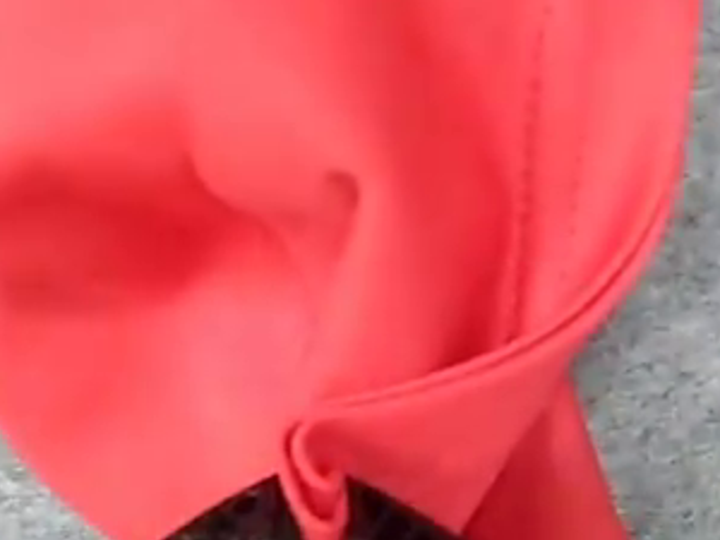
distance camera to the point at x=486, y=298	14.5 cm
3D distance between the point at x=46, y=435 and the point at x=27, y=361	1.2 cm
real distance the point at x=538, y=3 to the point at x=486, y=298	3.8 cm
